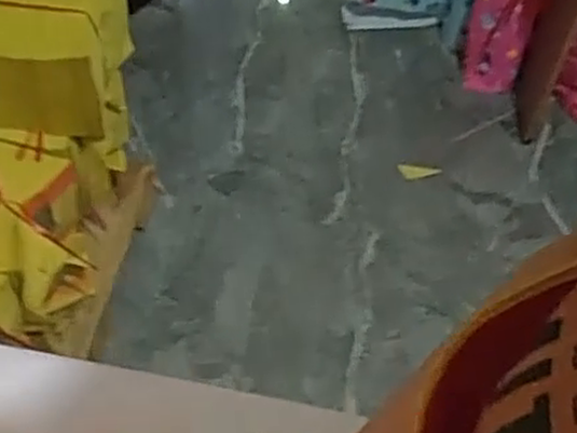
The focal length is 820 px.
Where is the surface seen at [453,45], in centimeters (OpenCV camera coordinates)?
(42.3, -44.2, 218.2)

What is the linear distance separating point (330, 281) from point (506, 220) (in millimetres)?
446

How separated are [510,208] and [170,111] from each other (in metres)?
0.820

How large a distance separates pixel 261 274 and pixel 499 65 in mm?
859

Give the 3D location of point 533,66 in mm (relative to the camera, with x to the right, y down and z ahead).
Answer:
(587, -363, 2062)

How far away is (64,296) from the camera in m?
1.434

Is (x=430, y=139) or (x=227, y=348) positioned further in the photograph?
(x=430, y=139)

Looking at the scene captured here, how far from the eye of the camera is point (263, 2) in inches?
93.25

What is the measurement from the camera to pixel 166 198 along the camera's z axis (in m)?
1.786

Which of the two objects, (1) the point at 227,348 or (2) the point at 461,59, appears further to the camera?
(2) the point at 461,59

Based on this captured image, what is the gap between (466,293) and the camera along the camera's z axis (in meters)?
1.697

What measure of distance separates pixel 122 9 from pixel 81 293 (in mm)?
506

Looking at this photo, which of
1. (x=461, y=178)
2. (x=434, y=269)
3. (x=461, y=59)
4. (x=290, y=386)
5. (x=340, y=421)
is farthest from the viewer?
(x=461, y=59)

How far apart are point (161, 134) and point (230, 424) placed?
1436 millimetres

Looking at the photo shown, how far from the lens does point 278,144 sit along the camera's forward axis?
1979 mm

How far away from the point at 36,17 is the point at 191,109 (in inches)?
32.25

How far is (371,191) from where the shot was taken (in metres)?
1.891

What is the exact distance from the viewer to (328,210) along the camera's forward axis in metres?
1.846

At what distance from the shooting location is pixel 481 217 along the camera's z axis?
187.9cm

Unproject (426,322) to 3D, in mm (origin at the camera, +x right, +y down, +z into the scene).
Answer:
(269, 208, 1665)

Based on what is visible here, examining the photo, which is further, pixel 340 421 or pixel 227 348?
pixel 227 348

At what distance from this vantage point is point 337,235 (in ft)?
5.941

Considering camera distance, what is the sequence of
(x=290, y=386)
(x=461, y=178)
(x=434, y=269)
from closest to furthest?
1. (x=290, y=386)
2. (x=434, y=269)
3. (x=461, y=178)
